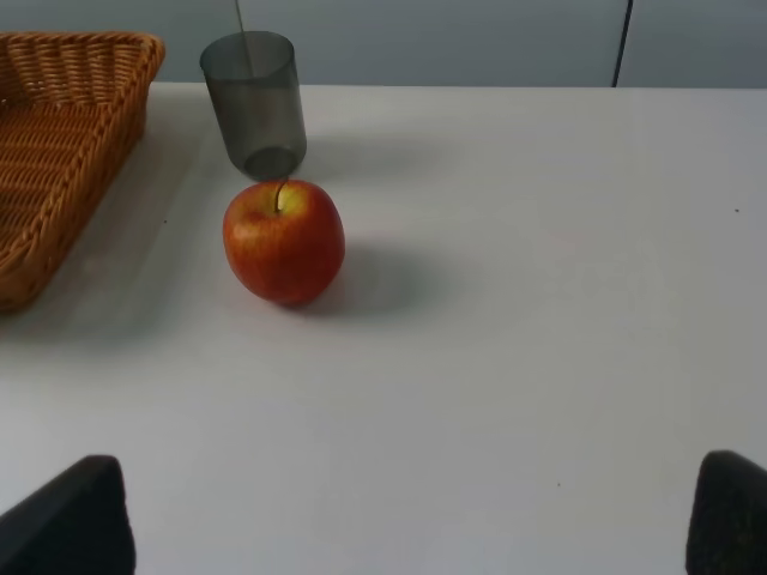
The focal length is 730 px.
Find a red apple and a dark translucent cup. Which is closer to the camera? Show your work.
Red apple: pixel (284, 240), depth: about 45.0 cm
Dark translucent cup: pixel (253, 106), depth: about 52.9 cm
Depths: 45.0 < 52.9
Closer to the camera: red apple
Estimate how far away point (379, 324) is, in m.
0.48
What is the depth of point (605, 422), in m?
0.43
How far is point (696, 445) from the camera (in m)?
0.41
